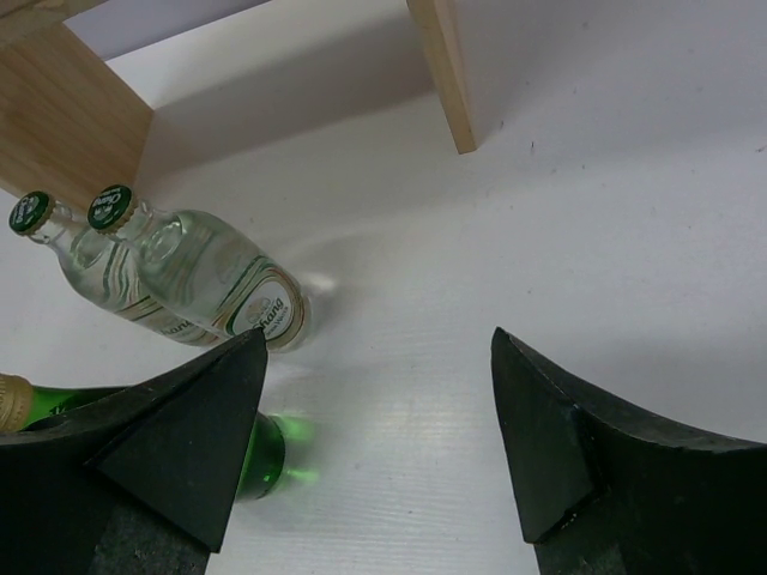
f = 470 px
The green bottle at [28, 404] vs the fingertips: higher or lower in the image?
In the image, the green bottle at [28, 404] appears lower than the fingertips.
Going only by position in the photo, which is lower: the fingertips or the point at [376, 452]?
The point at [376, 452] is lower in the photo.
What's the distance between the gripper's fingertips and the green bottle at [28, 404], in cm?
That's about 15.7cm.
